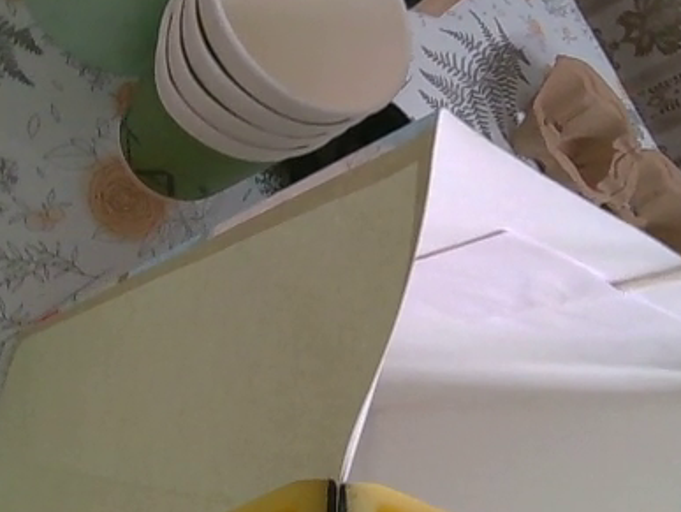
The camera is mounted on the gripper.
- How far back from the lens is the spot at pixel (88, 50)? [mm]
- 352 millimeters or so.
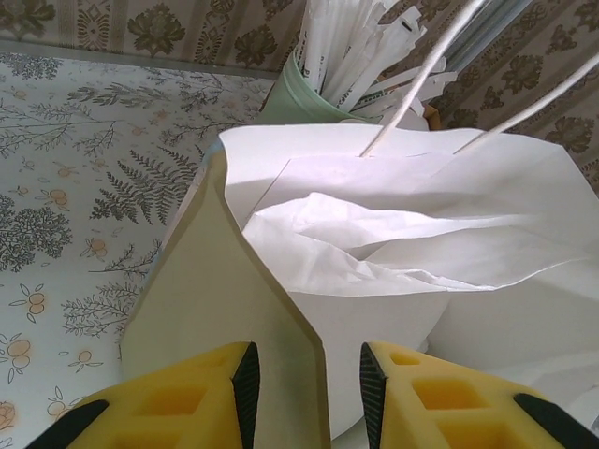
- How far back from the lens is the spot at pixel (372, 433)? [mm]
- 84 millimeters or so.
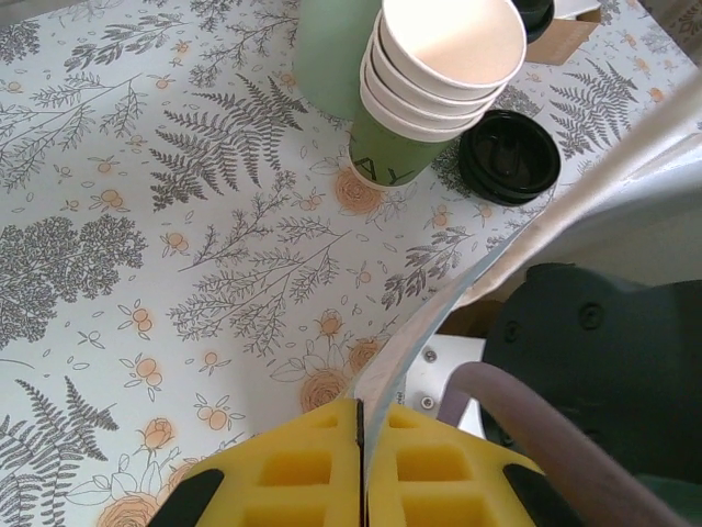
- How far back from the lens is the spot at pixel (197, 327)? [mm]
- 310 millimeters or so.
